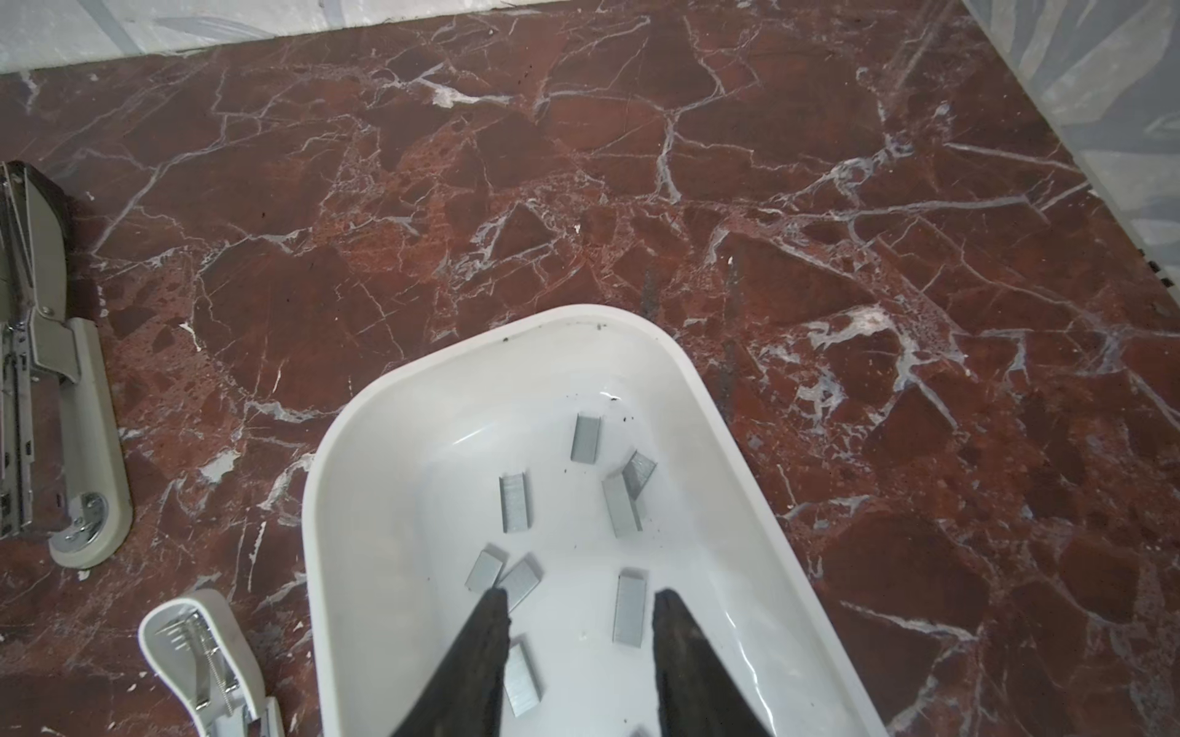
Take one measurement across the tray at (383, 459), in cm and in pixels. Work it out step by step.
Actual size ≈ 17.6 cm
Edges: (302, 520), (775, 520)
Size in the image = 775 - 302 = 473 px
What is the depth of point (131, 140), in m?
0.338
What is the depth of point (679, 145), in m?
0.304
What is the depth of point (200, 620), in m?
0.174
